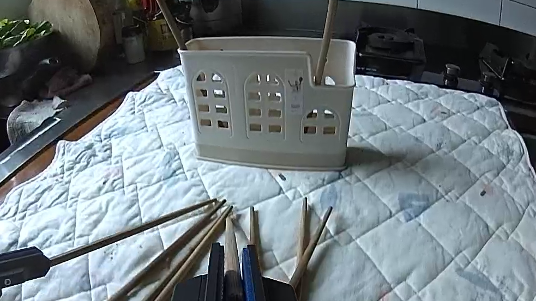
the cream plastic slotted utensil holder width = 18.6 centimeters
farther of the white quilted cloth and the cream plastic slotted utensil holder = the cream plastic slotted utensil holder
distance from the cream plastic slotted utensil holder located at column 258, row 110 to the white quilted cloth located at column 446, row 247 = 24.7 centimeters
